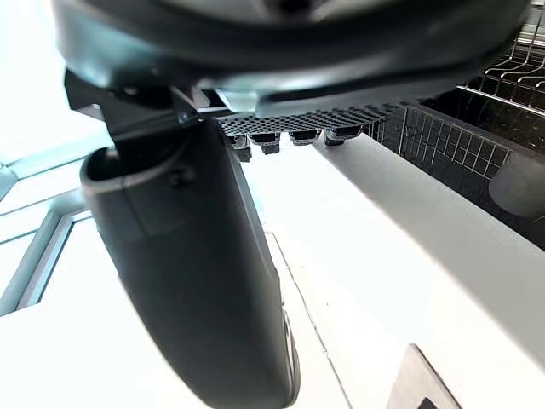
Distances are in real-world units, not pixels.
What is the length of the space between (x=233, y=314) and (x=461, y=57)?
7.0cm

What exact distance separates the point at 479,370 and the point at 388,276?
53 millimetres

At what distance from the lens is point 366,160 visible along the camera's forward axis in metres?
0.14

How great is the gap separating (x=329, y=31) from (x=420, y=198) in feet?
0.32

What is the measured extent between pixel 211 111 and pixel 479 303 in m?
0.11

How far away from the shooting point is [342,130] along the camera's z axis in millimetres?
113

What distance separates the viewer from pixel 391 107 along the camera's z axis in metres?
0.06

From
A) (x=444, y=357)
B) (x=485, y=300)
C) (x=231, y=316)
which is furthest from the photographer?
(x=444, y=357)

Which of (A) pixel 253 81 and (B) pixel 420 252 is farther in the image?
(B) pixel 420 252

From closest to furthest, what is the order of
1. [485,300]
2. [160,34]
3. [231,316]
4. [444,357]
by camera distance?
[160,34]
[231,316]
[485,300]
[444,357]

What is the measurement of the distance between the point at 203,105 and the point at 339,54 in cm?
3.1

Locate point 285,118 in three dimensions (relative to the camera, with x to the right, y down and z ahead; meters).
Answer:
(0.003, -0.030, 0.084)

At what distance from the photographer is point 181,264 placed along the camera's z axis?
0.05 m

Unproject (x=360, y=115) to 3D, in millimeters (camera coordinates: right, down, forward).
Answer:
(24, -27, 74)

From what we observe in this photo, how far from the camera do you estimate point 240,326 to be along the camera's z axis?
6.3 cm

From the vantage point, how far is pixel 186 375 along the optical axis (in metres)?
0.06

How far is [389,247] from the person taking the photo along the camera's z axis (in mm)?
123

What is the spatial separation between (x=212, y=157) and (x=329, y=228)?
16.5 cm

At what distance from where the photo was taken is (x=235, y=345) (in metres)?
0.06

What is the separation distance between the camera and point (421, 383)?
20.0 centimetres

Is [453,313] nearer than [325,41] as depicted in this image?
No

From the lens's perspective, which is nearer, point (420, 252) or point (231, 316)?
point (231, 316)

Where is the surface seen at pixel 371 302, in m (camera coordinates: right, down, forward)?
(0.072, 0.072, 0.196)
